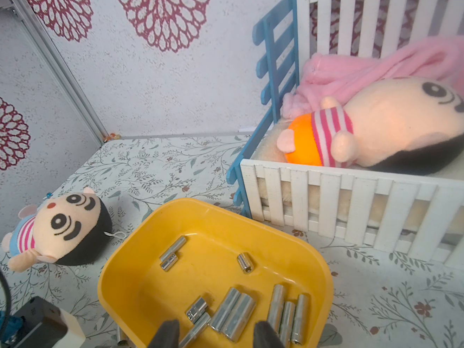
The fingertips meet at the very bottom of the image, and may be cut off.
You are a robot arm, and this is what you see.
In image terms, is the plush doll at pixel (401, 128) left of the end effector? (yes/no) no
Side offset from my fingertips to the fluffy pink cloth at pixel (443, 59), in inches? That's 9.8 inches right.
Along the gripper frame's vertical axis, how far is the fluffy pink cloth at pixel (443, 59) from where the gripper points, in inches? Shift 4.0 inches up.
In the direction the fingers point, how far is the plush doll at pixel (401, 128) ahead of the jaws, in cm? Around 17.0 centimeters forward.
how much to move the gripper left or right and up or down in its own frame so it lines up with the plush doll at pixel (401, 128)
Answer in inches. Shift 7.0 inches right and 1.8 inches up.
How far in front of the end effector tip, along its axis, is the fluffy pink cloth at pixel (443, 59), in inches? 9.2 inches in the pointing direction.
